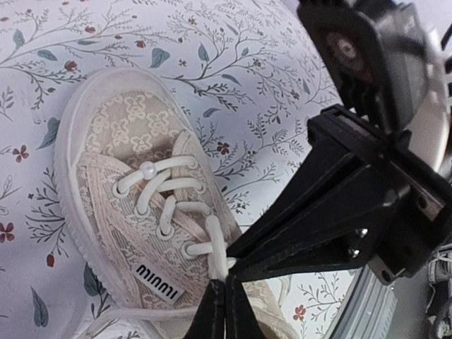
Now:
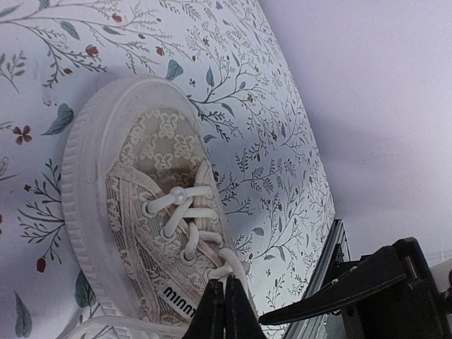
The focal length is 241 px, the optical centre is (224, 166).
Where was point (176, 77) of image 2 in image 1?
[162, 62]
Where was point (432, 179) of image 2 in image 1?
out of view
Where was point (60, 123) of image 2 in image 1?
[51, 135]
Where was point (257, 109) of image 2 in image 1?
[268, 71]
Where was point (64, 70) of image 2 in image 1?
[48, 90]
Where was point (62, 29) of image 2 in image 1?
[40, 57]
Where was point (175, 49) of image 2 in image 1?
[157, 37]
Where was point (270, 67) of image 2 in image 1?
[277, 28]
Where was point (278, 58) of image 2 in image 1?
[286, 18]
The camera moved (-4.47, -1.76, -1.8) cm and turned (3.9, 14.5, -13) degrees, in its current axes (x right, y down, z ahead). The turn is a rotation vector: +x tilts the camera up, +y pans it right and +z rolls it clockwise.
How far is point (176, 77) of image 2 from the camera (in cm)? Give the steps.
In image 1: (162, 62)
Lens distortion: too large to triangulate
Depth ~ 22.8 cm
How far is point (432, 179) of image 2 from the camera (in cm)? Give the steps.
In image 1: out of view, so can't triangulate
Depth ~ 47.6 cm
